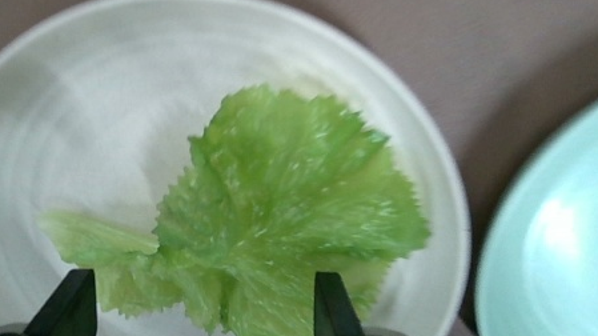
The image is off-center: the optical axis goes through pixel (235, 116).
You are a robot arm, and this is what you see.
Estimate where the lettuce is relative to the camera in 3D, returning x, y, z in inches with axes x right, y down, z forward.
Answer: (0.5, 1.3, 7.4)
